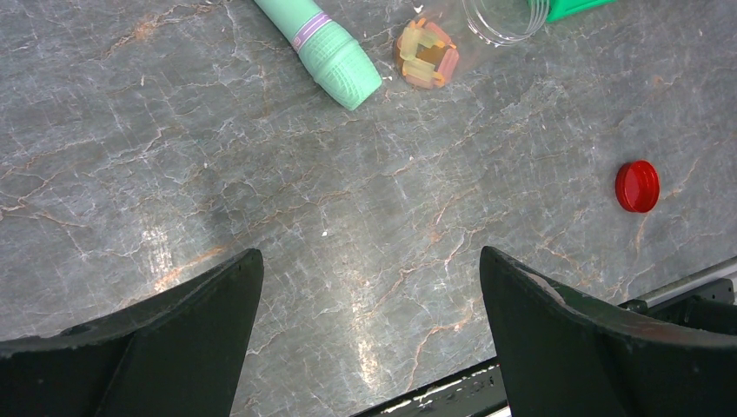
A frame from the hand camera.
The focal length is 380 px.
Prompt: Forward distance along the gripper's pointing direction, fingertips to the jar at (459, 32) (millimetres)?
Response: 190

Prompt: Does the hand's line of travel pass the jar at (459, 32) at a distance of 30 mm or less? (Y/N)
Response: N

